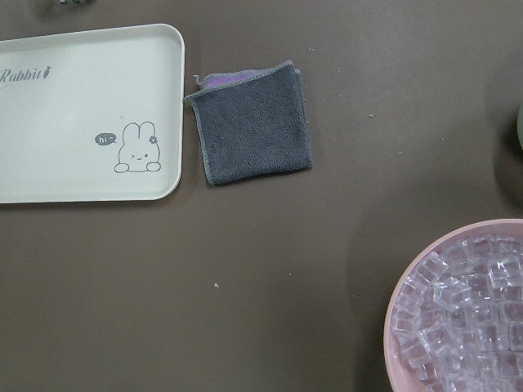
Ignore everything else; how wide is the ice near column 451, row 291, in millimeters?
30 mm
